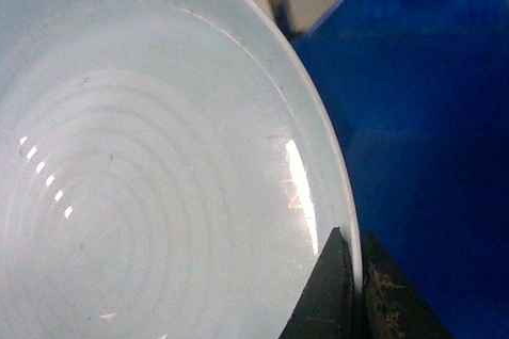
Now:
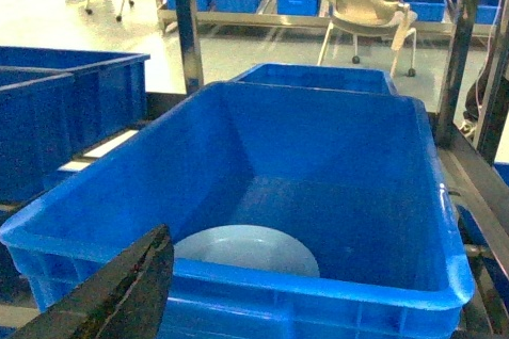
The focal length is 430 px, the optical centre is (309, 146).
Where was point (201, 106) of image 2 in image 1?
hidden
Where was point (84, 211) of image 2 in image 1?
hidden
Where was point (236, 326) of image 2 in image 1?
out of view
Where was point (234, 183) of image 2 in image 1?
hidden
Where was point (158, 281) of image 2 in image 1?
on the gripper
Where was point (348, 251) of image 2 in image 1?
[465, 230]
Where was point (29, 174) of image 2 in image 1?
hidden
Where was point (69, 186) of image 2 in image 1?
hidden
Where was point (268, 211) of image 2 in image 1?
[370, 180]
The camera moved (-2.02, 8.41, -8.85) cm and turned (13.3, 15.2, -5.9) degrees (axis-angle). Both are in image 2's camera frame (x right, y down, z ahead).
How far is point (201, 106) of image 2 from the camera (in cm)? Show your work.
Same point in image 1: hidden, so can't triangulate
Depth by eye: about 63.1 cm
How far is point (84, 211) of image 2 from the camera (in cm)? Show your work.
Same point in image 1: hidden, so can't triangulate
Depth by eye: about 37.5 cm
